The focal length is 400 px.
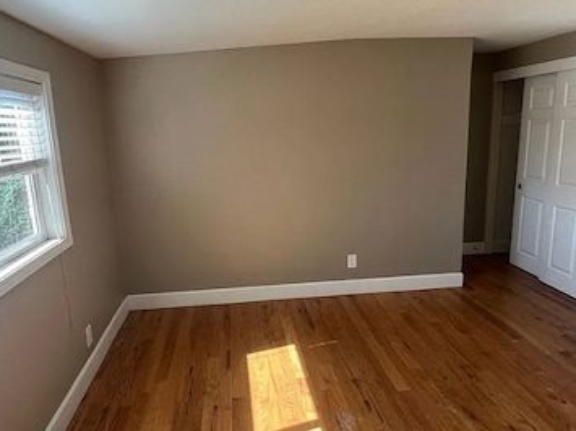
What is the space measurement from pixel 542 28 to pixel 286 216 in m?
2.46

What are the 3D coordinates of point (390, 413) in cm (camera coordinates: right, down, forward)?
(55, 107, 218)

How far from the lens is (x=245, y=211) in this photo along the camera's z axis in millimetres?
3515

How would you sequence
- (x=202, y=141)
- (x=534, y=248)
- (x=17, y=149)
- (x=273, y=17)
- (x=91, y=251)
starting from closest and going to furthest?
(x=17, y=149), (x=273, y=17), (x=91, y=251), (x=202, y=141), (x=534, y=248)

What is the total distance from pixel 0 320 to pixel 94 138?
67.2 inches

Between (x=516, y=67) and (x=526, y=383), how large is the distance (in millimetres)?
3074

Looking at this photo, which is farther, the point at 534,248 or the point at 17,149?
the point at 534,248

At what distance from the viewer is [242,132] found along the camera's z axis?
3.38 m

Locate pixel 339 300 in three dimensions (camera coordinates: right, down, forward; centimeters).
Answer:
(46, 76, 362)

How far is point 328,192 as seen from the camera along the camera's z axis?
3553mm

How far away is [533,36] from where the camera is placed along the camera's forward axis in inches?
135

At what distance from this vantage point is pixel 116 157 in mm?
3323

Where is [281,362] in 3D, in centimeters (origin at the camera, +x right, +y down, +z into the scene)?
(-5, 98, 269)

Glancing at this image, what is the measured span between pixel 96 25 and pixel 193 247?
74.8 inches

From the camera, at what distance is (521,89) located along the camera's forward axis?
4434 millimetres

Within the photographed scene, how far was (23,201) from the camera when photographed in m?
2.12

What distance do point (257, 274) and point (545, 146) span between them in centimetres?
290

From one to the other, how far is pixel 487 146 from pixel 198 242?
11.0 feet

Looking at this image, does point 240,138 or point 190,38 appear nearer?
point 190,38

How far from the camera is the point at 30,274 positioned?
6.23 ft

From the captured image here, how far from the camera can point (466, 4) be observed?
2332 millimetres

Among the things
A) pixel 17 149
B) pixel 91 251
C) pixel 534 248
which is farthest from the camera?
pixel 534 248

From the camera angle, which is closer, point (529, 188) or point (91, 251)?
point (91, 251)
